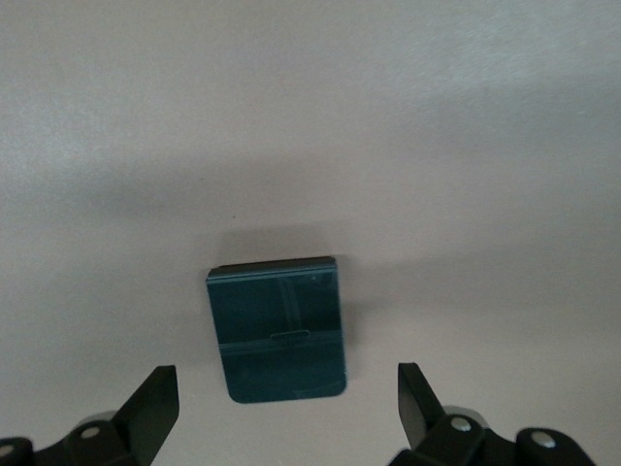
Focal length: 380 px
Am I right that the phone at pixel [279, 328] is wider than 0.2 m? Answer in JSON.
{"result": false}

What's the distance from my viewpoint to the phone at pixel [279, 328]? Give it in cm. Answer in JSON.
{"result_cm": 21}

